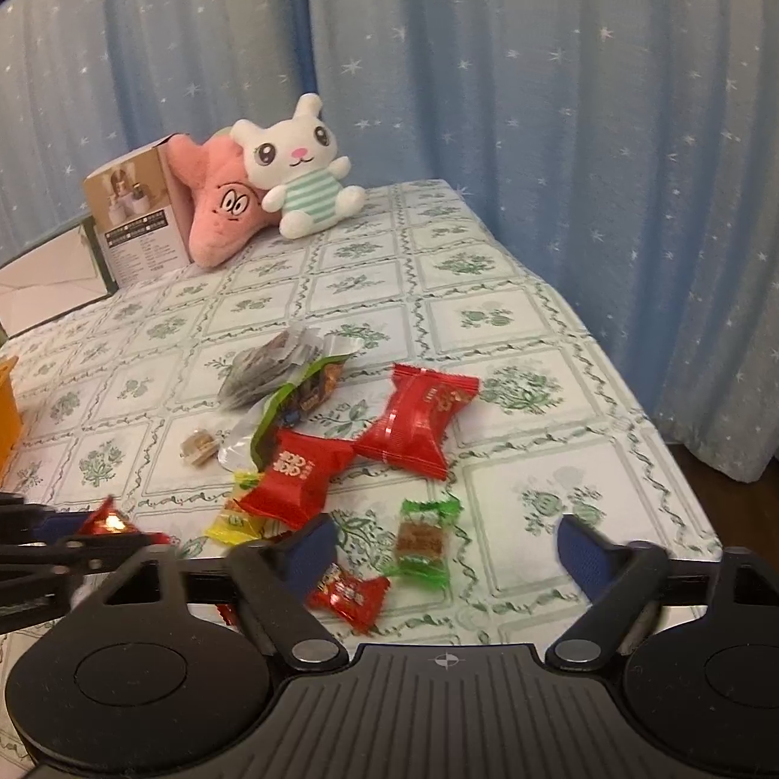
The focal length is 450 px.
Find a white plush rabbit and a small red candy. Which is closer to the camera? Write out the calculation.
White plush rabbit: pixel (289, 158), depth ≈ 44.9 cm
Small red candy: pixel (289, 493), depth ≈ 20.1 cm
Comparison: 20.1 < 44.9
Closer to the camera: small red candy
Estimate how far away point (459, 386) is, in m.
0.253
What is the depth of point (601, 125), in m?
0.602
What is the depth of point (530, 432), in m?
0.247
